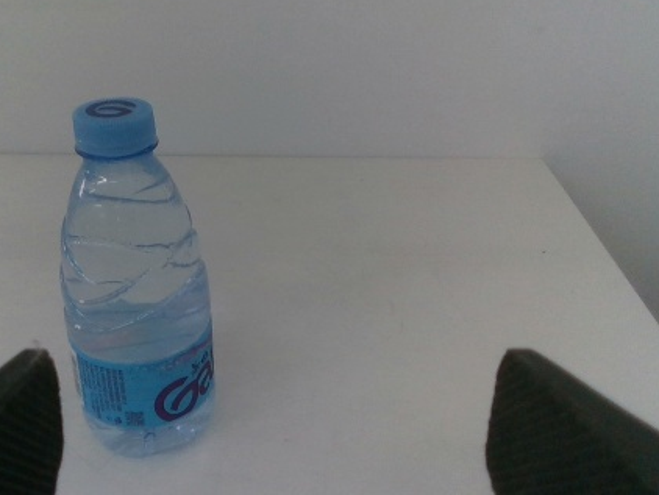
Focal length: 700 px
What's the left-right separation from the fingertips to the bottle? 4.8 cm to the left.
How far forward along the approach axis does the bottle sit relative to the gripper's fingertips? Roughly 15.8 cm.
